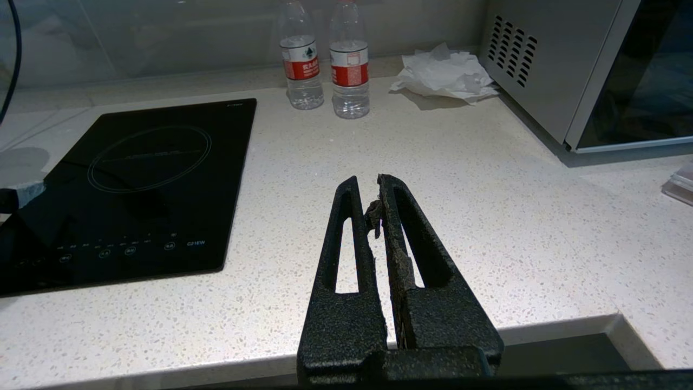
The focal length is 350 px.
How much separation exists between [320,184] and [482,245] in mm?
230

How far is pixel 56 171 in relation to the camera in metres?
0.558

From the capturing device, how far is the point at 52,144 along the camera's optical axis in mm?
632

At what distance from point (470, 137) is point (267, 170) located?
12.99 inches

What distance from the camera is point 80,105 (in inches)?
28.91

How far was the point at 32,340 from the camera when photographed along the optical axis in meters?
0.346

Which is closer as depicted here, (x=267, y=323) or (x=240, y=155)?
(x=267, y=323)

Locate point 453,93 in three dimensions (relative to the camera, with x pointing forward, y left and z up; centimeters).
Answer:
(64.5, -19.6, 19.3)

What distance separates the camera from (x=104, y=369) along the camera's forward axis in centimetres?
32.1

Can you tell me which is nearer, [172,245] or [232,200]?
[172,245]

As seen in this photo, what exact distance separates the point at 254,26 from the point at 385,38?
27.0 centimetres

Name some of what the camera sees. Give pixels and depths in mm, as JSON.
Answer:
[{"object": "induction hob", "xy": [135, 184], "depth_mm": 517}]

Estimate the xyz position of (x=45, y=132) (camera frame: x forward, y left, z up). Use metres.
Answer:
(0.666, 0.579, 0.126)

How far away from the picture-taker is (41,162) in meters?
0.590

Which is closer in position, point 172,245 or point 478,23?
point 172,245

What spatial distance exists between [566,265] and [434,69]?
1.525 ft

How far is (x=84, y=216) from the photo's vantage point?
472 millimetres

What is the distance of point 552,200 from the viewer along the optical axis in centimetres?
45.4
